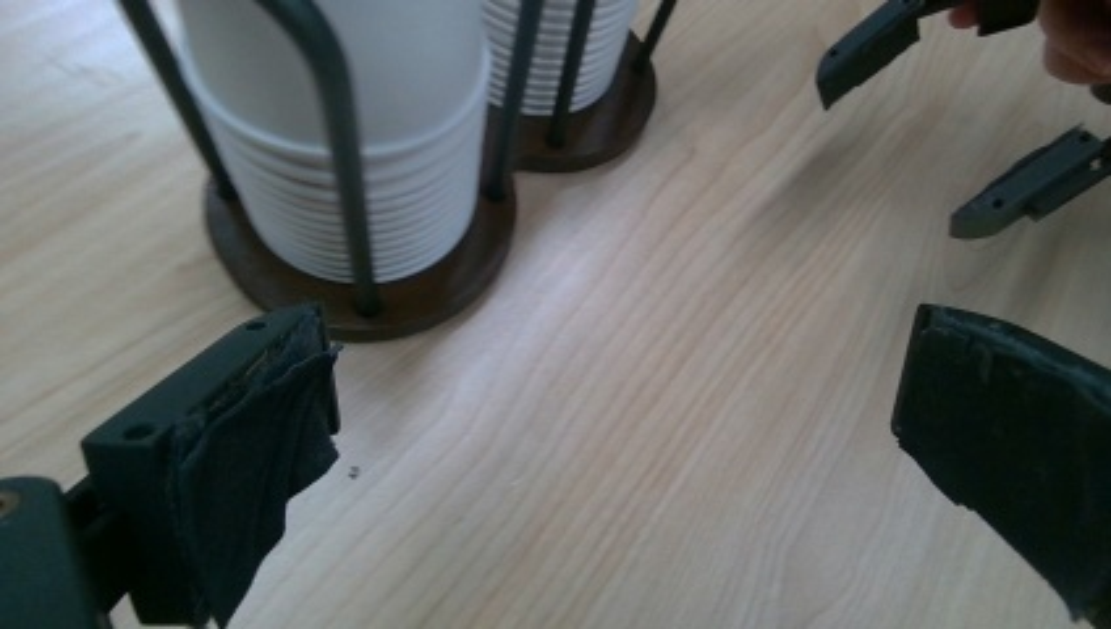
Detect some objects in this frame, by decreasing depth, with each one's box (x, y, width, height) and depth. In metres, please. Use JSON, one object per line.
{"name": "stack of white cups", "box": [482, 0, 155, 115], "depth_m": 0.208}
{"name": "stack of white cups", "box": [178, 0, 312, 283], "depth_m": 0.124}

